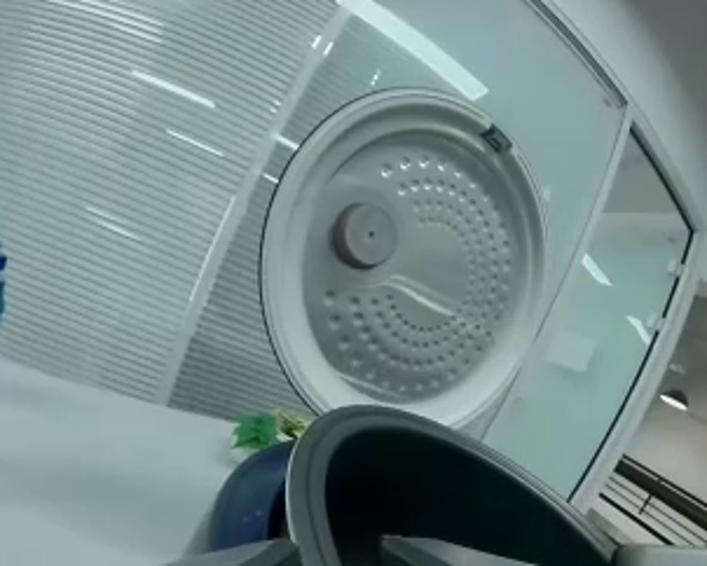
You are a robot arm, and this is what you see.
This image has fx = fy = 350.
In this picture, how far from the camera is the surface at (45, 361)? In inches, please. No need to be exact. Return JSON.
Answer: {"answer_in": 29}
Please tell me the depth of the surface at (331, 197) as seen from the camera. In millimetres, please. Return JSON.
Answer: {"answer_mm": 231}
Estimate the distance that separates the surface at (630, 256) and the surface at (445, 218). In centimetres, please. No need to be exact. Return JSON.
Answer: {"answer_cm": 177}
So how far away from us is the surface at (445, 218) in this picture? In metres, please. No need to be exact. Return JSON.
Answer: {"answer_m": 0.28}
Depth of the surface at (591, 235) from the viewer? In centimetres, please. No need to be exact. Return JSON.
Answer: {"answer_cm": 126}
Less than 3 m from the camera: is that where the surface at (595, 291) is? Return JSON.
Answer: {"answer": true}
